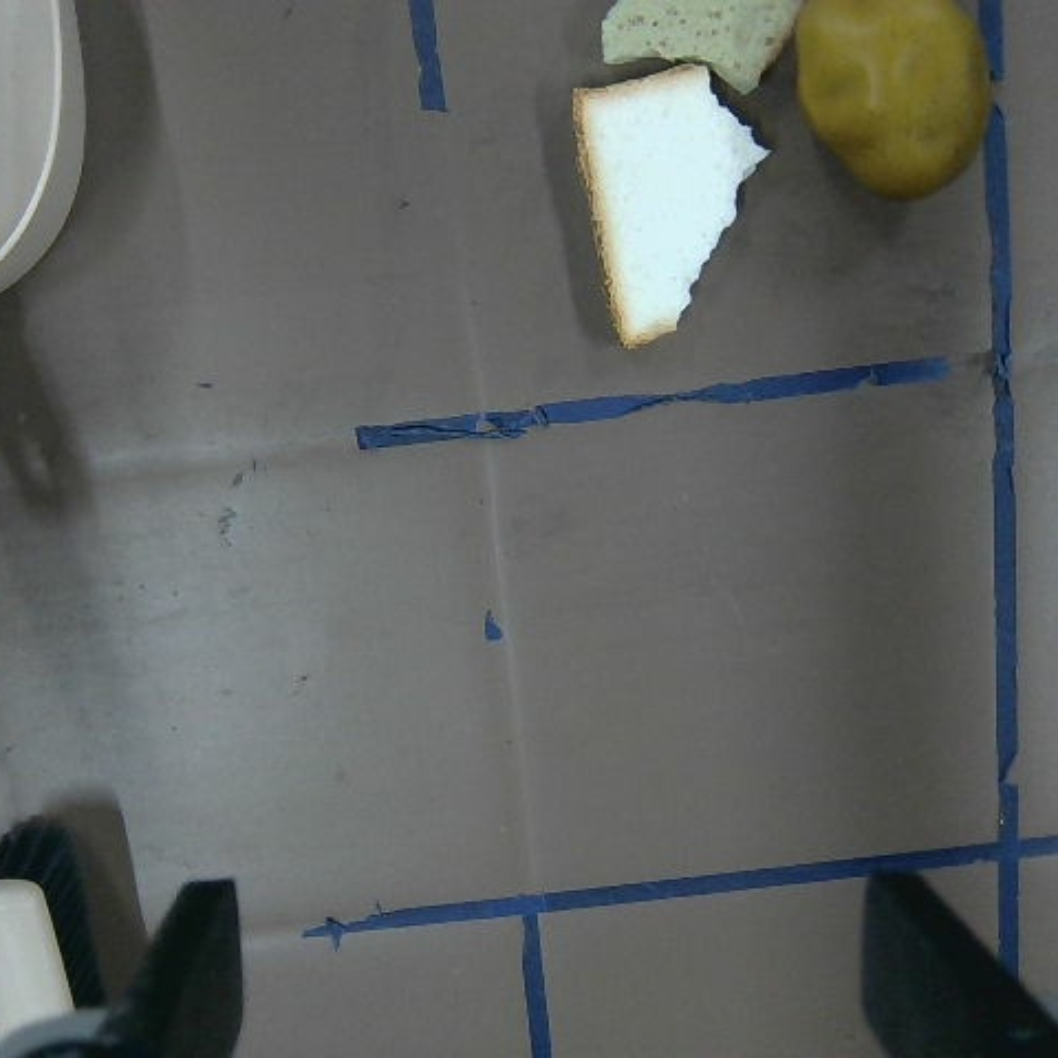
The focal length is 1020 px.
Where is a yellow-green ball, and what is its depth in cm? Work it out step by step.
Pixel: (891, 91)
Edges: (799, 100), (990, 100)
Size in pixels = 990 - 799 = 191 px
Real size ≈ 7.1 cm
Distance = focal length · real size / size in pixels = 1020 · 7.1 / 191 = 37.9 cm
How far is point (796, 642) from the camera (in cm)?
48.0
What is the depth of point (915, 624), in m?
0.478
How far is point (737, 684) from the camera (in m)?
0.484
